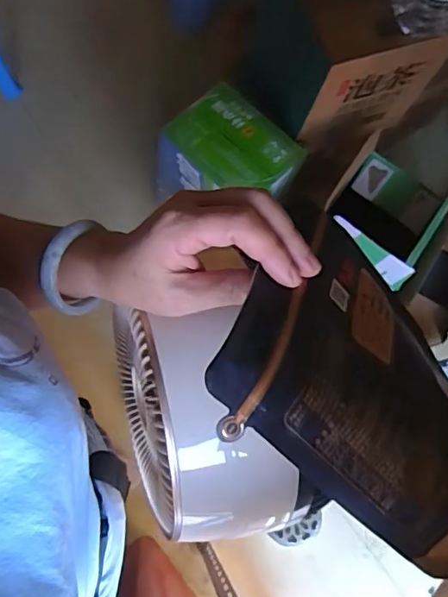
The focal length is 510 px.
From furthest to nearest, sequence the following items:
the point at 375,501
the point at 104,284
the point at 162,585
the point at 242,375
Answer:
the point at 162,585 → the point at 104,284 → the point at 375,501 → the point at 242,375

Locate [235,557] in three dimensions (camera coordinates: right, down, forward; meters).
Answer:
(0.022, 0.656, 1.308)

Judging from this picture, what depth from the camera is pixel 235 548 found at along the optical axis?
1316 millimetres

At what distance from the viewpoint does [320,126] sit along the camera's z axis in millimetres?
1145

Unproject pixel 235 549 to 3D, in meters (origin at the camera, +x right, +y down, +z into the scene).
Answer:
(0.022, 0.638, 1.316)

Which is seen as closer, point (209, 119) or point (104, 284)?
point (104, 284)

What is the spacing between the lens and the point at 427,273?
1139mm

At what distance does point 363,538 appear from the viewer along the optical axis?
4.170 ft

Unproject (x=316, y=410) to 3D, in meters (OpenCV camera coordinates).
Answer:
(0.045, 0.057, 0.266)

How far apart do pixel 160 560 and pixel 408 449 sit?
97.4cm

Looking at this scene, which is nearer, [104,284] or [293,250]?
[293,250]

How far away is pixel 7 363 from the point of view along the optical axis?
0.25 metres

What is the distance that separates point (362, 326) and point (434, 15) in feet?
2.87

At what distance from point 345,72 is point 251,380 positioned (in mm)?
894

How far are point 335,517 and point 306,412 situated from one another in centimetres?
115.5

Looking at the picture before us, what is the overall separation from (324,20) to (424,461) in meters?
1.07

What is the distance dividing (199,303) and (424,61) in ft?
3.14

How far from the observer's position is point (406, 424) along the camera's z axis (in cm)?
30.1

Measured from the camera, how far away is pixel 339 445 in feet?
0.90

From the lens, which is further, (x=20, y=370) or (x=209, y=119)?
(x=209, y=119)

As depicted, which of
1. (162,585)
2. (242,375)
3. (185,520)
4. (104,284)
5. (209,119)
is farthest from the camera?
(209,119)

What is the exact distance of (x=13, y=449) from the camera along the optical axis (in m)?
0.23

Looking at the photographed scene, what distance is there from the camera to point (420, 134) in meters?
1.83
